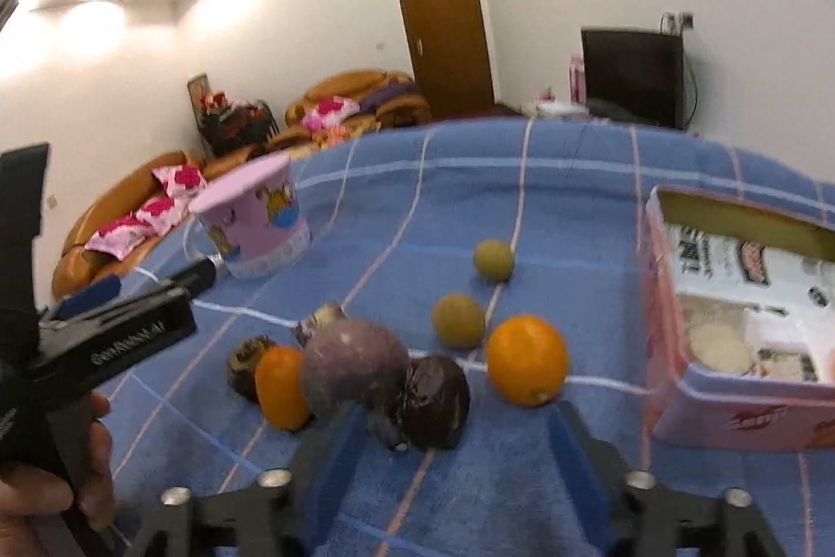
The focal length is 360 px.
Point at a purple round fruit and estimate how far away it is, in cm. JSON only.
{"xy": [354, 361], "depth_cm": 13.0}
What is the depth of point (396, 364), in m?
0.138
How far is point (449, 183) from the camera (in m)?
0.285
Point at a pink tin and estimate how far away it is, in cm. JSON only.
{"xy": [257, 227], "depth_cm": 25.1}
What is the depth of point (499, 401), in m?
0.158
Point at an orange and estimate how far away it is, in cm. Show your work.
Pixel: (526, 353)
Endpoints: (494, 385), (560, 336)
Span in the image = sqrt((560 - 494)^2 + (385 - 336)^2) = 82 px
Real span: about 3.5 cm
Depth = focal length * real span / span in the image = 360 * 3.5 / 82 = 15.4 cm
